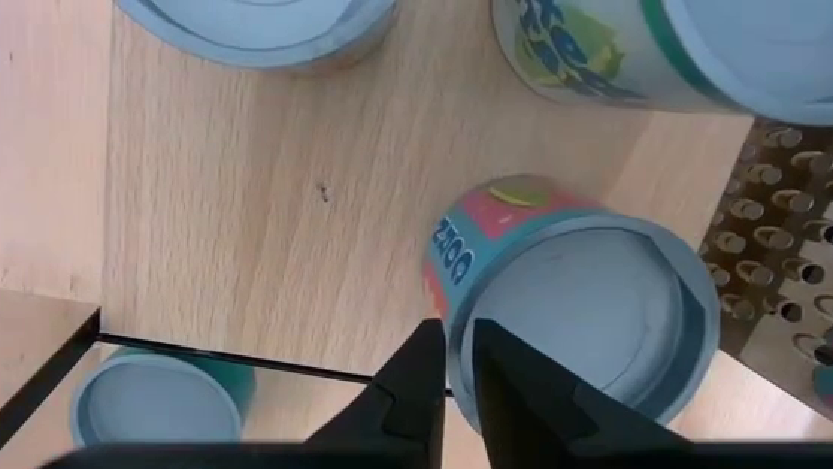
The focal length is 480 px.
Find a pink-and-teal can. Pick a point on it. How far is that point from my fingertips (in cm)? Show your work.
Where the fingertips would meet: pixel (450, 349), depth: about 10.9 cm
Pink-and-teal can: pixel (587, 306), depth: about 11.9 cm
Forward = object depth - fingertip depth = 11.9 - 10.9 = 1.0 cm
Right of the fingertips: about 3.5 cm
Down from the fingertips: about -0.9 cm
Distance = sqrt(forward^2 + right^2 + down^2) = sqrt(1.0^2 + 3.5^2 + (-0.9)^2) = 3.7 cm
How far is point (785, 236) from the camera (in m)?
0.16
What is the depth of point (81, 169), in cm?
16.7
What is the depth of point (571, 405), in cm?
6.7
